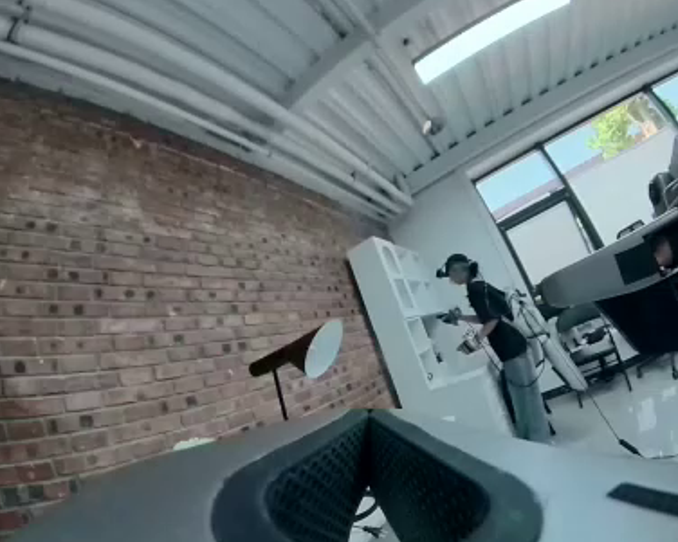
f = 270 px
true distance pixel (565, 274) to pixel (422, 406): 1.8 metres
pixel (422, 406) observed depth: 1.6 metres
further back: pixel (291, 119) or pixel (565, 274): pixel (291, 119)
